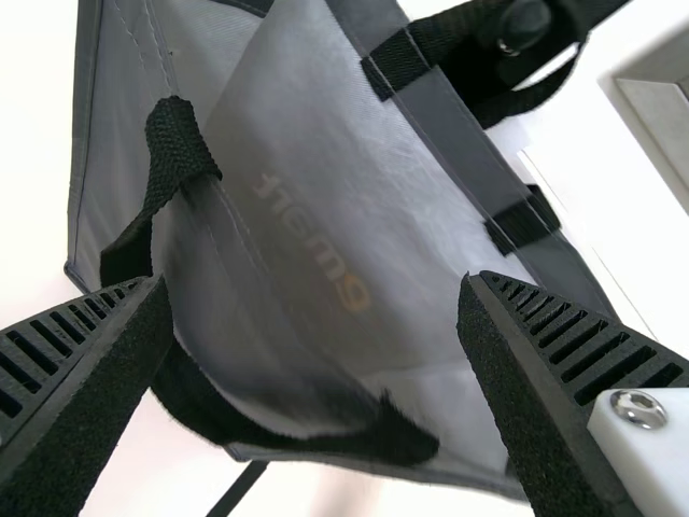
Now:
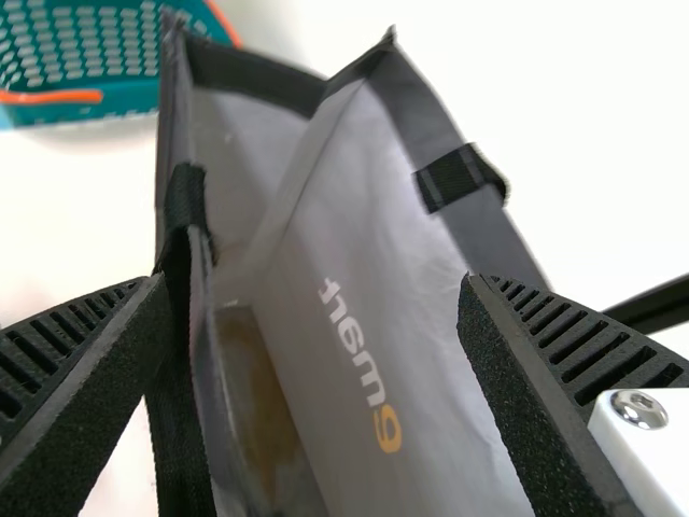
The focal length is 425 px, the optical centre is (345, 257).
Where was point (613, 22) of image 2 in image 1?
out of view
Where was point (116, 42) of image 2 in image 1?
out of view
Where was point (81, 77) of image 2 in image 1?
out of view
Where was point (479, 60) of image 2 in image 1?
out of view
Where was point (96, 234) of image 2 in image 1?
out of view
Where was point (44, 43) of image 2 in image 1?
out of view
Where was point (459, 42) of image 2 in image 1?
out of view
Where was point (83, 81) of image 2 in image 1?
out of view
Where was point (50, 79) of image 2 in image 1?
out of view
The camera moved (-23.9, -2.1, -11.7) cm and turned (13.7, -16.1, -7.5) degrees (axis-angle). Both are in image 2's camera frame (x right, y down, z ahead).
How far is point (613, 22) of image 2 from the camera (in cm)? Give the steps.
Same point in image 1: out of view, so can't triangulate
Depth by eye: about 40.2 cm
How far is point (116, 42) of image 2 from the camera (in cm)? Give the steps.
Same point in image 1: out of view, so can't triangulate
Depth by eye: about 63.5 cm
